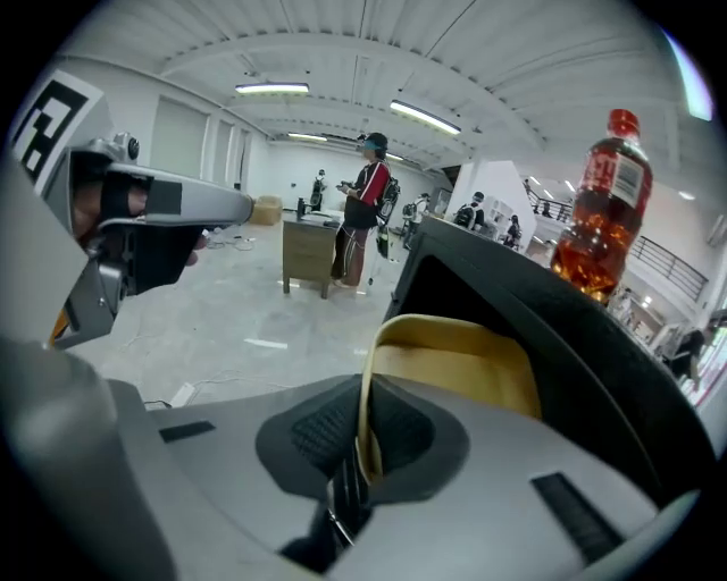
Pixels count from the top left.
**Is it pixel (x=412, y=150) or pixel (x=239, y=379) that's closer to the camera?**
pixel (x=239, y=379)

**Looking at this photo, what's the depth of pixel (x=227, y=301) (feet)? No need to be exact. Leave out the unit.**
4

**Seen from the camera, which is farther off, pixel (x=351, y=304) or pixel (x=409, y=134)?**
pixel (x=409, y=134)

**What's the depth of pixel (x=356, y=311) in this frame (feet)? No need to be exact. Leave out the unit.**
6

